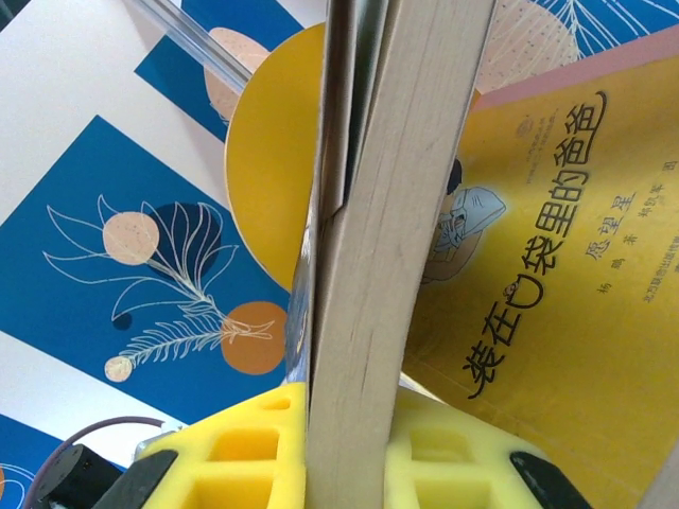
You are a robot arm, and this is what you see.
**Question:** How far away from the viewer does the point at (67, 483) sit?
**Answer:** roughly 407 millimetres

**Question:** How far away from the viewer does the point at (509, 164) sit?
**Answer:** roughly 187 millimetres

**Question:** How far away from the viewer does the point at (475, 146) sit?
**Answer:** roughly 221 millimetres

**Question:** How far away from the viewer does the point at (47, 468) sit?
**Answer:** roughly 438 millimetres

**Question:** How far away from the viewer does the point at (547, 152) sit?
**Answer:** roughly 169 millimetres

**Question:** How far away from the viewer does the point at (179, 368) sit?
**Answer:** roughly 850 millimetres

